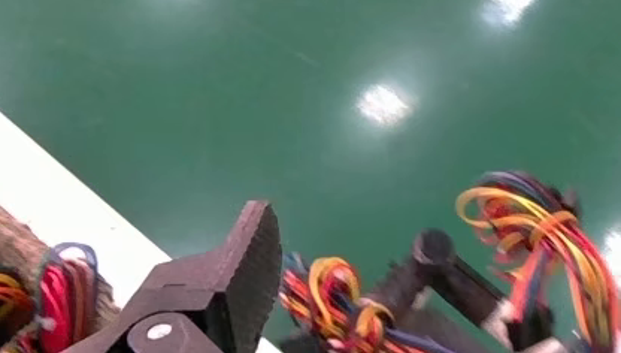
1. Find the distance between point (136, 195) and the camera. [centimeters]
154.9 centimeters
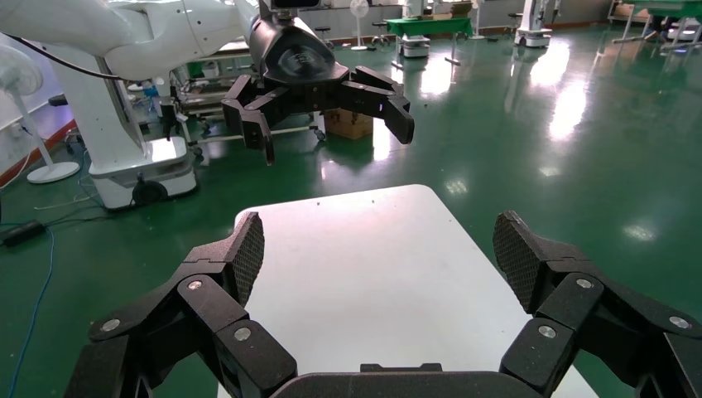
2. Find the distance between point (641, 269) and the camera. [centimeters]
171.7 centimeters
